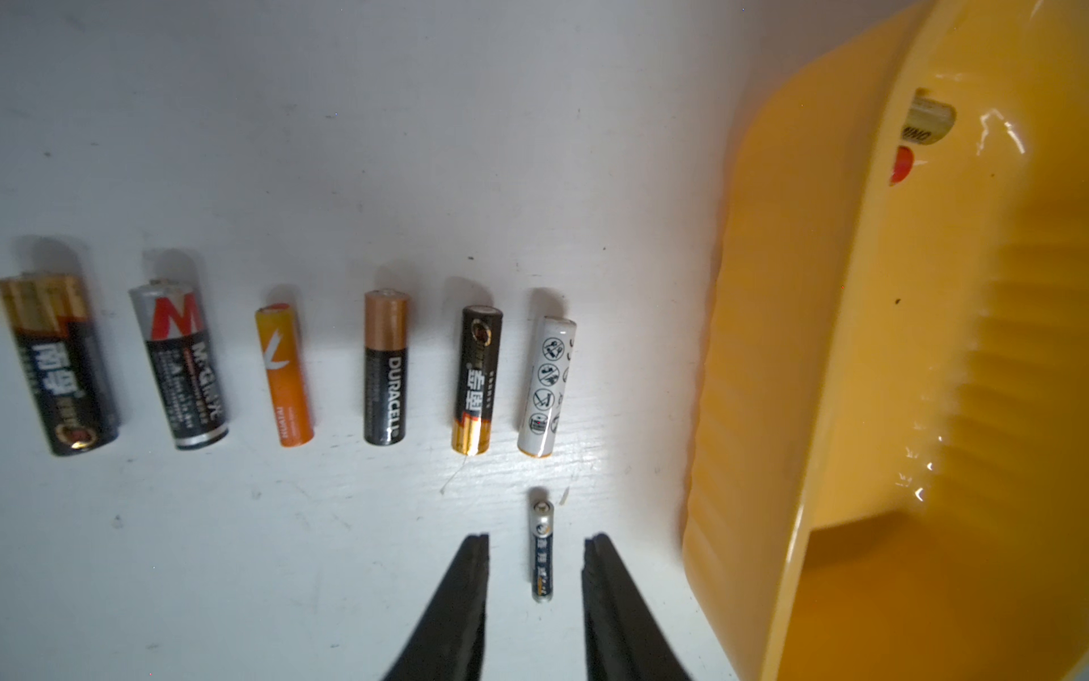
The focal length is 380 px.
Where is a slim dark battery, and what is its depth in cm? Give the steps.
Location: (164, 301)
Edges: (159, 280), (207, 444)
Span in pixels = √((207 - 159)² + (444 - 280)²) = 171 px
Actual span ≈ 4.8 cm
Distance from the camera = focal length × actual span / span in pixels = 380 × 4.8 / 171 = 10.7 cm
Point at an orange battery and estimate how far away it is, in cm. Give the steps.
Location: (274, 318)
Edges: (272, 304), (300, 444)
Span in pixels = √((300 - 272)² + (444 - 304)²) = 143 px
Actual span ≈ 4.4 cm
Distance from the camera = focal length × actual span / span in pixels = 380 × 4.4 / 143 = 11.7 cm
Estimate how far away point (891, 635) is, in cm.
18.0
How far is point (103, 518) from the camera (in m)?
0.129
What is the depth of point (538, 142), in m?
0.127
